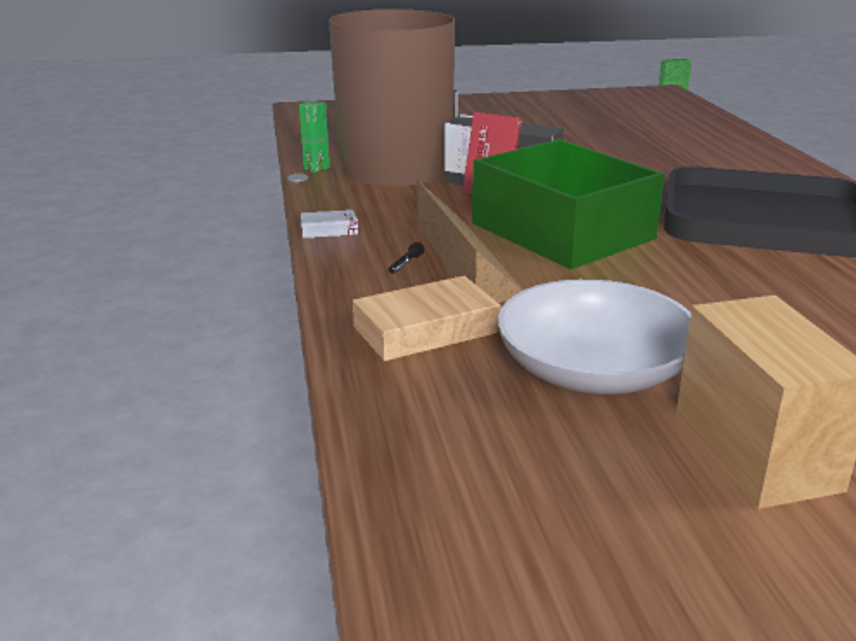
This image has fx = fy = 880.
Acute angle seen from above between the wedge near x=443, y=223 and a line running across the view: 74 degrees
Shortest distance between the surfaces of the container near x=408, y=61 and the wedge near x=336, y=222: 6.6 cm
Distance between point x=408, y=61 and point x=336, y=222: 16.5 cm
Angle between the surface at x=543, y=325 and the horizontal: 38 degrees
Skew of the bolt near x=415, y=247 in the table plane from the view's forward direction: 26 degrees
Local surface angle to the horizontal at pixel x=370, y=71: 89 degrees
